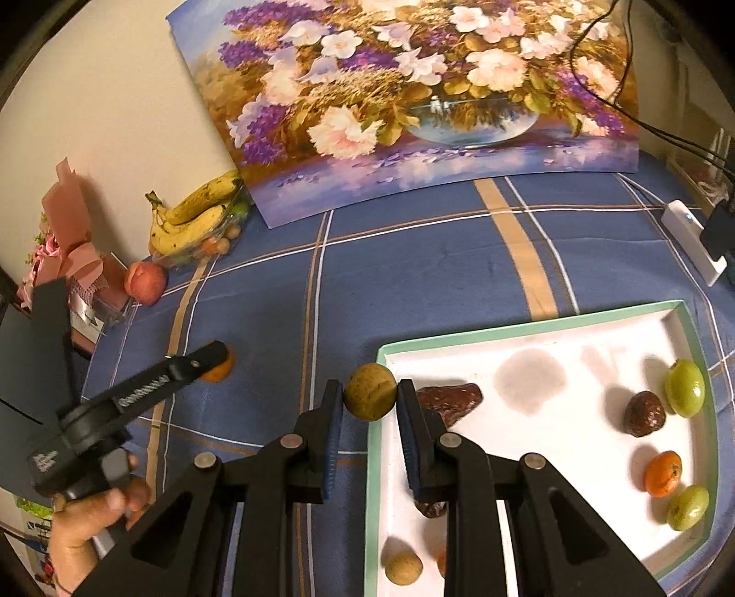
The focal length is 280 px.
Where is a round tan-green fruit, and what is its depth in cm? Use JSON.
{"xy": [371, 386], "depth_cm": 11.6}
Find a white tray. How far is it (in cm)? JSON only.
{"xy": [557, 384], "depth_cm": 17.2}
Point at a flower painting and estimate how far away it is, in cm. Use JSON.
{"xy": [333, 102], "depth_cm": 25.4}
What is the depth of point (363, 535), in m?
0.161
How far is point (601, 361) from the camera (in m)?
0.166
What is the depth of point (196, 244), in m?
0.374
